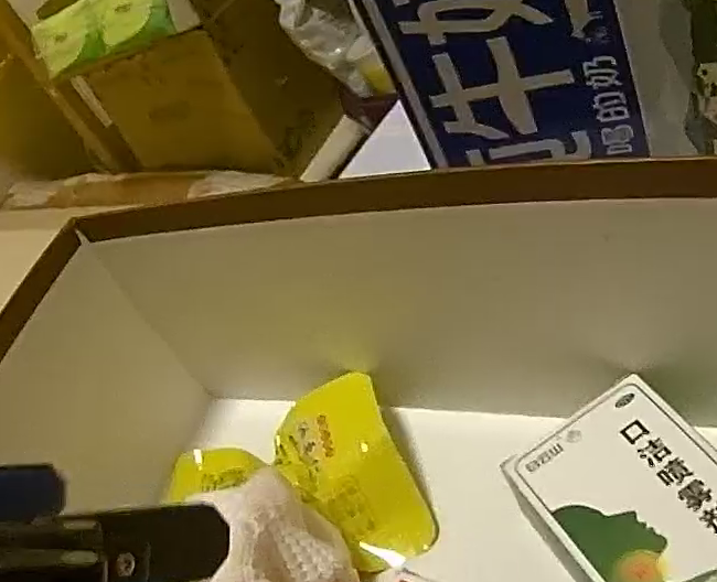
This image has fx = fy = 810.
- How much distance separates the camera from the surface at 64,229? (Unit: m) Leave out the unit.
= 0.321
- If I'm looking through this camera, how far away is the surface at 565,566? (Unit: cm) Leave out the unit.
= 25.4
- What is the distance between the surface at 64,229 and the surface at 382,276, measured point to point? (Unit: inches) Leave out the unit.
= 5.3
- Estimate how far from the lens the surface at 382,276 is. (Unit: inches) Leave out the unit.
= 11.0
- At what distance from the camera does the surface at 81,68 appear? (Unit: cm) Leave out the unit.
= 111.6
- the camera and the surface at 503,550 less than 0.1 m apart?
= No
